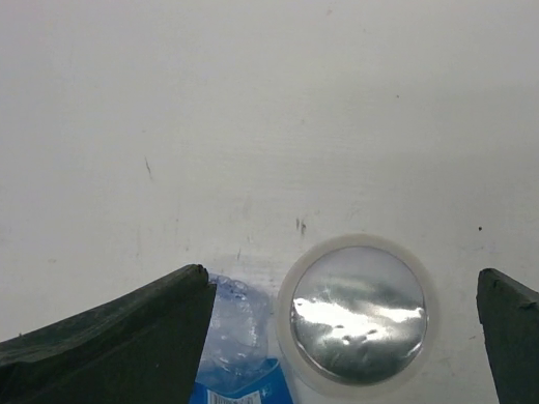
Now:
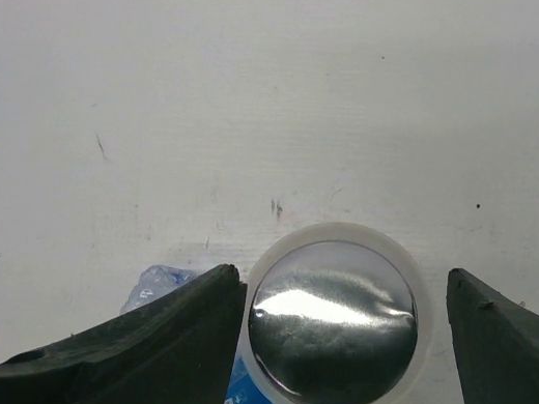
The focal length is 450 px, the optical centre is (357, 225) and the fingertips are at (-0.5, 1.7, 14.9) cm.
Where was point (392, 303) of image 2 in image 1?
[407, 299]
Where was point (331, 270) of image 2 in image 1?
[357, 272]
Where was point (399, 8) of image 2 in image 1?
[413, 54]
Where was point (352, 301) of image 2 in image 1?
[375, 298]
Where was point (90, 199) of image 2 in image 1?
[136, 213]
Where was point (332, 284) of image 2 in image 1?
[358, 283]
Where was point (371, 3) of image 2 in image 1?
[389, 49]
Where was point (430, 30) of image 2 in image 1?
[441, 74]
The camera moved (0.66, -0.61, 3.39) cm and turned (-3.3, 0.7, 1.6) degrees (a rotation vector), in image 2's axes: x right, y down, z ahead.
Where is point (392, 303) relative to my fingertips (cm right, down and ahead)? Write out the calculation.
Same point in image 1: (407, 299)
Lens distortion: small
With the camera's turn undone = (407, 299) rotated by (3.3, -0.7, -1.6) degrees = (403, 271)
Shift in y = 271 - 303 = -32 px
Pixels from centre = 271 - 225 = 46 px
Depth = (focal length · move down - pixels from centre · move ahead) / shift = (450 · (-0.61) - 46 · 3.39) / (-32) = (-274.5 - 155.94) / (-32) = -430.44 / (-32) = 13.5 cm
Right of the camera = (x - centre x) · depth / focal length = (392 - 357) · 13.5 / 450 = 1.1 cm
Down from the camera = (y - centre y) · depth / focal length = (303 - 225) · 13.5 / 450 = 2.3 cm
Offset = (right, down, depth) - fingertips = (1.1, 2.3, 13.5) - (-0.5, 1.7, 14.9) = (1.6, 0.6, -1.4) cm
Between the fingers? yes
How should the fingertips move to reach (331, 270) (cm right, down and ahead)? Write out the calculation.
Same point in image 1: (357, 272)
Lens distortion: small
With the camera's turn undone = (357, 272) rotated by (3.3, -0.7, -1.6) degrees = (352, 246)
Shift in y = 246 - 270 = -24 px
Pixels from centre = 246 - 225 = 21 px
Depth = (focal length · move down - pixels from centre · move ahead) / shift = (450 · (-0.61) - 21 · 3.39) / (-24) = (-274.5 - 71.19) / (-24) = -345.69 / (-24) = 14.4 cm
Right of the camera = (x - centre x) · depth / focal length = (331 - 357) · 14.4 / 450 = -0.8 cm
Down from the camera = (y - centre y) · depth / focal length = (270 - 225) · 14.4 / 450 = 1.4 cm
Offset = (right, down, depth) - fingertips = (-0.8, 1.4, 14.4) - (-0.5, 1.7, 14.9) = (-0.3, -0.3, -0.5) cm
Between the fingers? yes
